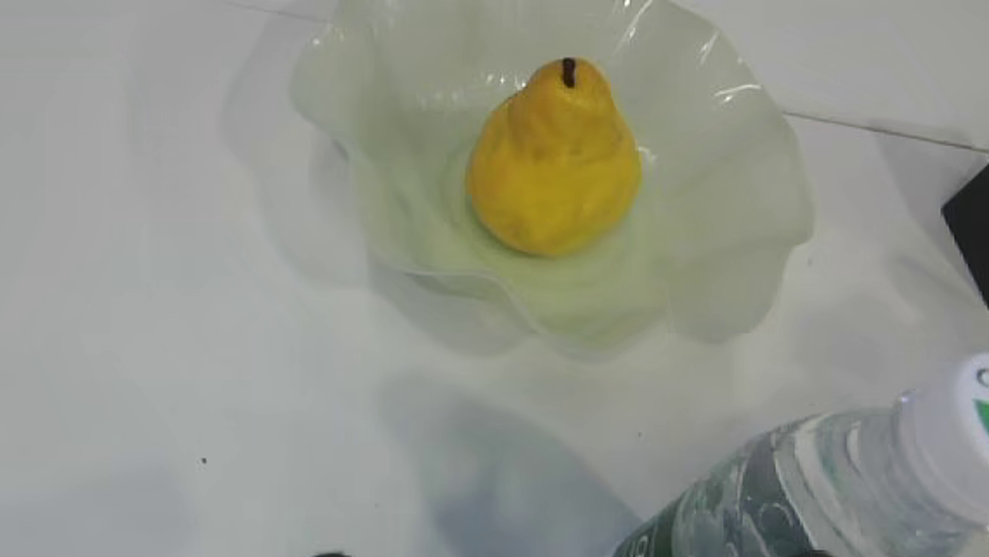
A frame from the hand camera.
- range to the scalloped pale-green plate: 0.400 m
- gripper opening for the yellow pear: 0.070 m
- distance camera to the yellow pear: 0.329 m
